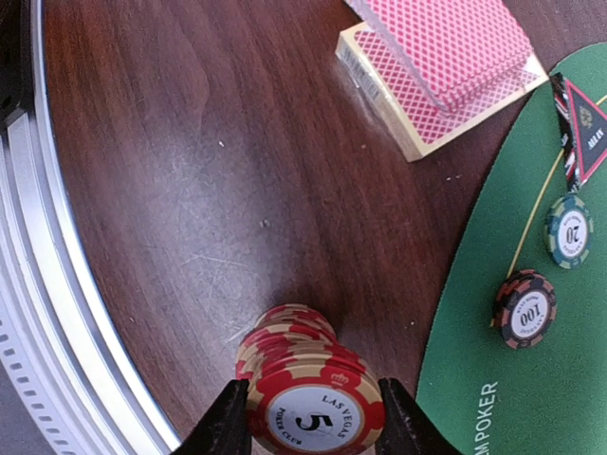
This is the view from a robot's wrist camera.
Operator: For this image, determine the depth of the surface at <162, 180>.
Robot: 143 millimetres
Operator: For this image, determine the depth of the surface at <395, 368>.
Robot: 151 millimetres
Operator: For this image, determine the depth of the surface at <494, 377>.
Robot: 151 millimetres
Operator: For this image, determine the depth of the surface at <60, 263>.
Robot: 145 millimetres
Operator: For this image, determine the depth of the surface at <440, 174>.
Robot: 145 millimetres
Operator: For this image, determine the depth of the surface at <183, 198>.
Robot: 144 millimetres
